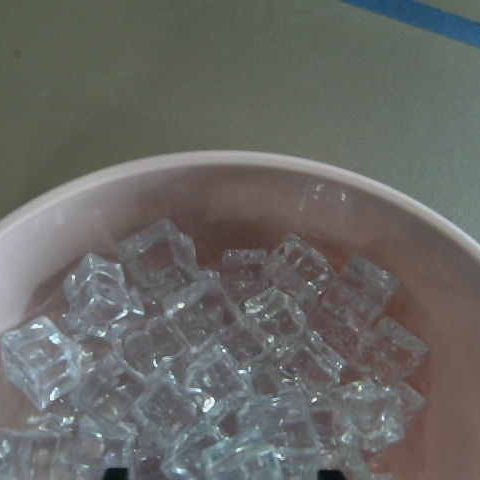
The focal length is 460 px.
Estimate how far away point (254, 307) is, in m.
0.176
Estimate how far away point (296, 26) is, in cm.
21.0
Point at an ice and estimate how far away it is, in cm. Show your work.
Position in the image: (40, 357)
Edges: (11, 330), (71, 390)
Size in pixels = √((71 - 11)² + (390 - 330)²) = 85 px
Physical size ≈ 3.2 cm
Depth = focal length · physical size / size in pixels = 460 · 3.2 / 85 = 17.3 cm
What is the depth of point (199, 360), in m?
0.172
